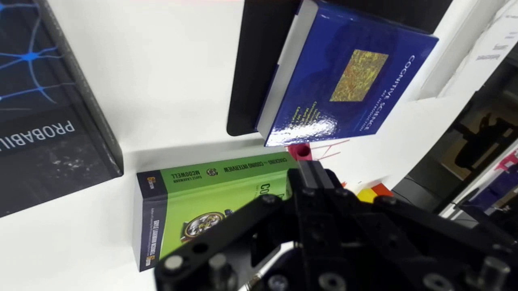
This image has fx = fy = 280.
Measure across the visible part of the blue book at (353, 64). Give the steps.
Actual span ≈ 18.4 cm
Opposite edges: (327, 139), (370, 16)
Span in the image = √((370 - 327)² + (139 - 16)²) = 130 px
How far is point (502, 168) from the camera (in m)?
2.049
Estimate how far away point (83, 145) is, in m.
0.245
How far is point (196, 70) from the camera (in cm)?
30.4
